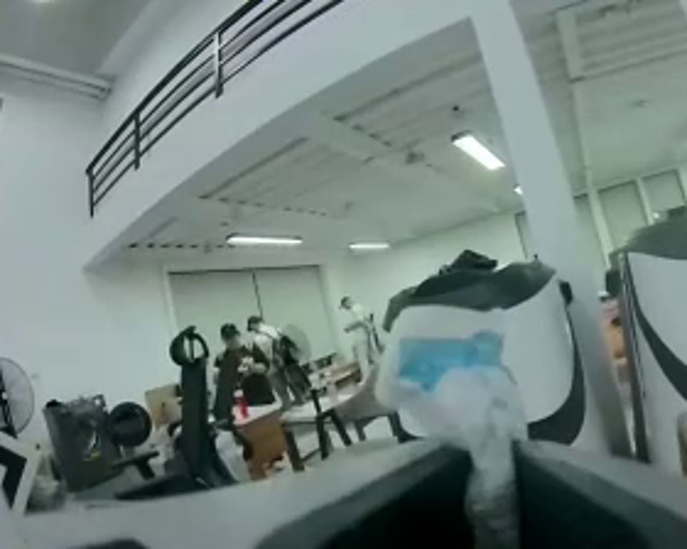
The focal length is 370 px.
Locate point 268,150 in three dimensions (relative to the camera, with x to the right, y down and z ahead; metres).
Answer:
(-0.648, -0.998, 3.152)

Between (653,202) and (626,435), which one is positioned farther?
(653,202)

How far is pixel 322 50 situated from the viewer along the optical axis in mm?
2104

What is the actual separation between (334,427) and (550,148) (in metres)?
1.626

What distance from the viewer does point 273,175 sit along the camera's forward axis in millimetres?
3674

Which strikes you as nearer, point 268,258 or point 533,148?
point 533,148

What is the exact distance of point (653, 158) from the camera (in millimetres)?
3731

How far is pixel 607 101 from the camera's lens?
9.198ft

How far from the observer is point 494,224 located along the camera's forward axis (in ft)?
16.491

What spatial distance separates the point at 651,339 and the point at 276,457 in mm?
2772

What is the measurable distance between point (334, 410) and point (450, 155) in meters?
3.037

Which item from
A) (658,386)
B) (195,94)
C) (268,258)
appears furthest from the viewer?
(268,258)

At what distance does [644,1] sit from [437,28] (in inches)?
59.19

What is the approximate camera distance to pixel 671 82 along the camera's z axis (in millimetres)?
2363

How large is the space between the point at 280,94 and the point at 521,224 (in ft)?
12.976

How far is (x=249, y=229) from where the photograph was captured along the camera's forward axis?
4921 mm

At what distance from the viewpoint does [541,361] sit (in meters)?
0.786

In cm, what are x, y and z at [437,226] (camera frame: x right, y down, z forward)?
(138.3, -73.0, 549.7)

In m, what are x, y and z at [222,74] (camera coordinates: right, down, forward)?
(-1.070, -1.561, 2.963)

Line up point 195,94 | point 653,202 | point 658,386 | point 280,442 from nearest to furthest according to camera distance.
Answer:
point 658,386 < point 280,442 < point 195,94 < point 653,202

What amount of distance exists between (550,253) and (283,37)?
7.893ft

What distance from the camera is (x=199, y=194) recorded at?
12.322 feet

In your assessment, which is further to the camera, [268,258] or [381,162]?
[268,258]
